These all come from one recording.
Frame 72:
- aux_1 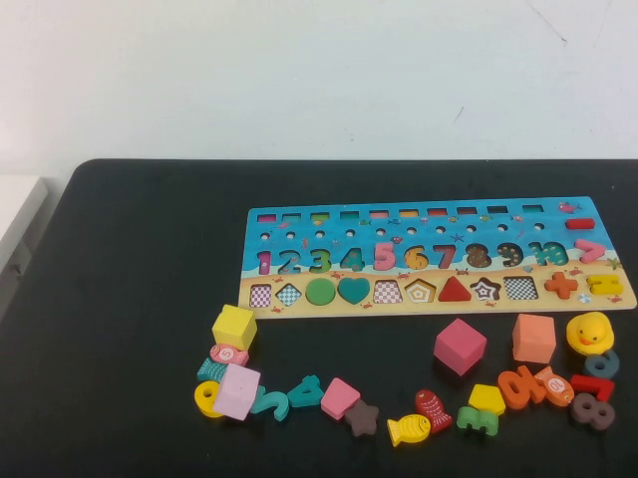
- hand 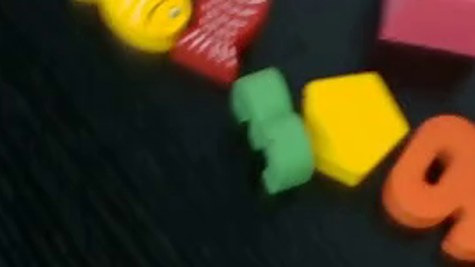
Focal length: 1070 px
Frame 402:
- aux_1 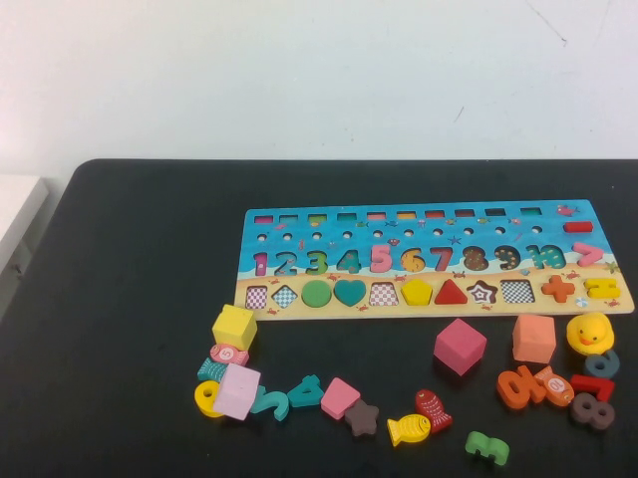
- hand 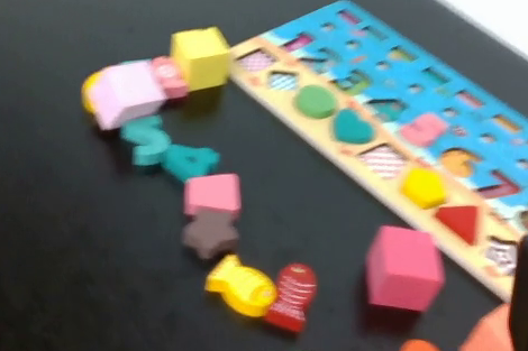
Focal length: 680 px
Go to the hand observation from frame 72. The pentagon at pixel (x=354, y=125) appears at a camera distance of 13.6 inches.
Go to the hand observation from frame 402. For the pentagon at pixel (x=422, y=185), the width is 1.3 inches.
